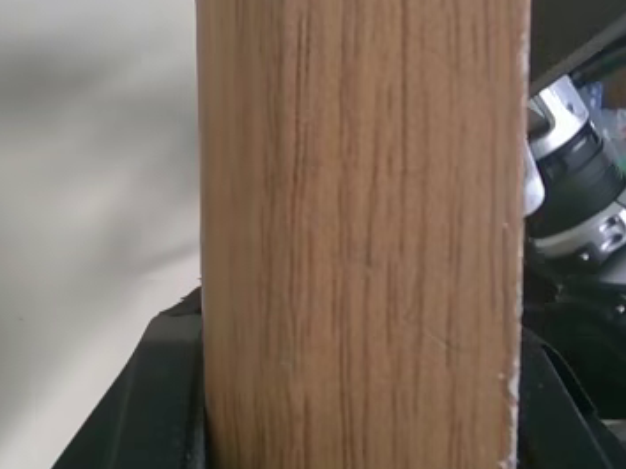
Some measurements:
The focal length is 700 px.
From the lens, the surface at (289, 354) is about 6.3 centimeters away.
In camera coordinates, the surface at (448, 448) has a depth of 6.5 centimeters.
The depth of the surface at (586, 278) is 34.4 centimeters.
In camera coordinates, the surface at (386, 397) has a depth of 6.4 centimeters.
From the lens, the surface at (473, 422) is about 6.5 centimeters away.
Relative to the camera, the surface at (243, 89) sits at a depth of 6.6 centimeters.
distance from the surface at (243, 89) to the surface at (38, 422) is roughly 19.0 centimeters
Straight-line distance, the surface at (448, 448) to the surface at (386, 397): 0.8 centimeters.
